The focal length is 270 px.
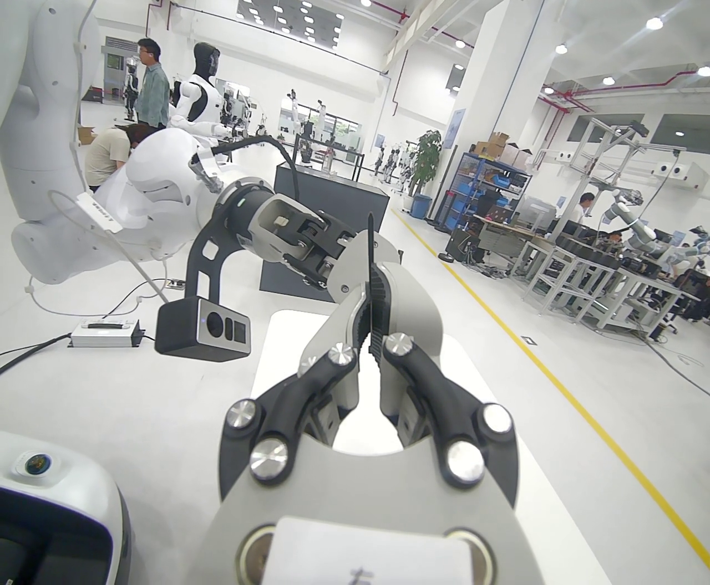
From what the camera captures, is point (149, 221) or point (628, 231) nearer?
point (149, 221)

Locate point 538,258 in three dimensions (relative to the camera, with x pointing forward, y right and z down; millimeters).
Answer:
(3802, 2456, -284)

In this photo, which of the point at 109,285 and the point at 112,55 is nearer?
the point at 109,285

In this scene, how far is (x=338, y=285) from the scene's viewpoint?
0.607 feet

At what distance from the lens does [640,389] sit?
7.234 feet

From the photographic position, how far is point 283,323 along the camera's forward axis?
71.5cm

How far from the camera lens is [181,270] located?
197.3cm

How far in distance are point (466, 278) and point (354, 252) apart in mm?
3698

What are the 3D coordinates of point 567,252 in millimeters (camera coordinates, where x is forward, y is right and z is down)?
(2967, 2249, -290)

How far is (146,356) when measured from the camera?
1180mm

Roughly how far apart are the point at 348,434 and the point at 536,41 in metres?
5.511

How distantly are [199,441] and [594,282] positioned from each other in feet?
13.417

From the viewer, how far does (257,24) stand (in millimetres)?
5024

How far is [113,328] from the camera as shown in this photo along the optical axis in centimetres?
120.4

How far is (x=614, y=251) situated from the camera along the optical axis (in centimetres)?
298.0

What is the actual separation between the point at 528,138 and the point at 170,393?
7.318 meters

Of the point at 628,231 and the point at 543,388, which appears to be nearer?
the point at 543,388
